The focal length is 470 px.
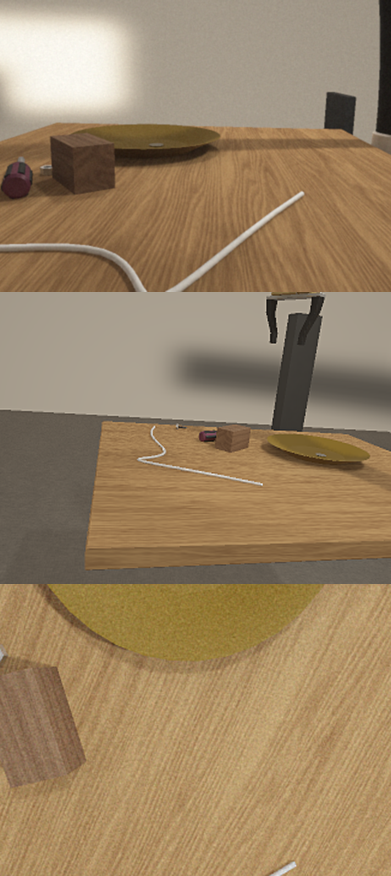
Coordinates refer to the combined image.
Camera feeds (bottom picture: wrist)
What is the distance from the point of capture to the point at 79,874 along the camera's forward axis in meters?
0.417

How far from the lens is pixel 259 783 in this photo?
15.54 inches

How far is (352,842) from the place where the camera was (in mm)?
396

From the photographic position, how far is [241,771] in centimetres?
39.4

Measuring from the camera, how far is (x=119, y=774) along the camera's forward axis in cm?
40.2

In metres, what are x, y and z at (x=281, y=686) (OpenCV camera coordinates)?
(0.069, -0.035, 0.383)

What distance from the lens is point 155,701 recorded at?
0.391 meters

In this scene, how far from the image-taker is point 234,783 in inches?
15.60

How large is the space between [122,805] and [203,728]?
3.81 inches

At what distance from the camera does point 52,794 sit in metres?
0.408

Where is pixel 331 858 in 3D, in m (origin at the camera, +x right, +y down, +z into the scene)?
(0.119, 0.113, 0.400)
